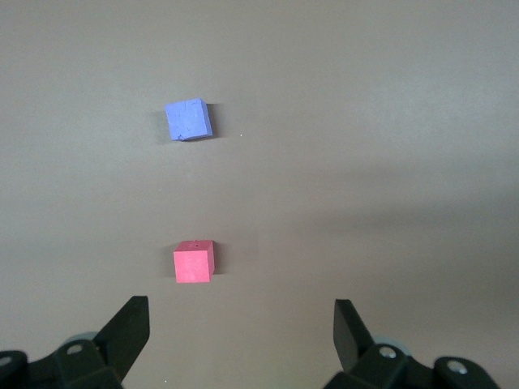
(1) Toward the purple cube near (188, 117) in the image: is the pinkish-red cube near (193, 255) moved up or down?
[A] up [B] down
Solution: [A]
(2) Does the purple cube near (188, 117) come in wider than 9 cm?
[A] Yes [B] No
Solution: [B]
